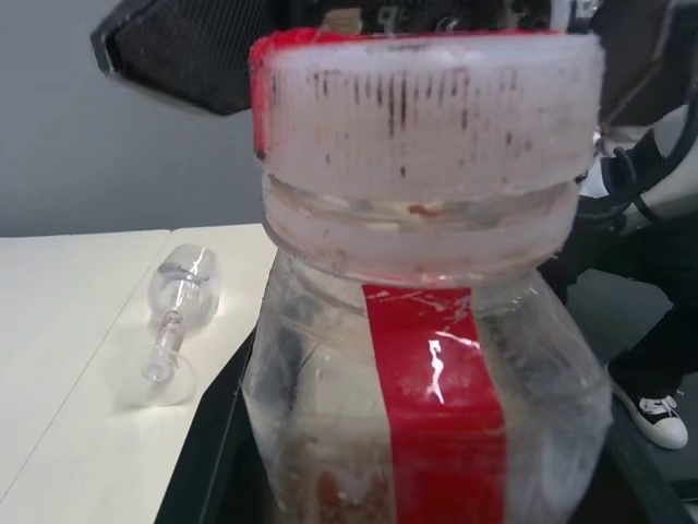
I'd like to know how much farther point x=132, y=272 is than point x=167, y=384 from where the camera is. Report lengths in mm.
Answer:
151 mm
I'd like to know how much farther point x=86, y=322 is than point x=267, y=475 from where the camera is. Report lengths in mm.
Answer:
384 mm
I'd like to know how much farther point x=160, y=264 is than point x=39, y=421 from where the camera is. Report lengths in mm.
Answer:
187 mm
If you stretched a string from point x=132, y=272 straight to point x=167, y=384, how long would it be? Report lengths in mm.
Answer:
207 mm
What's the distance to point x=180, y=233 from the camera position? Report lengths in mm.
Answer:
598 mm
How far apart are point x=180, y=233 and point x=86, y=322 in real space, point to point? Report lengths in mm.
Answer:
188 mm
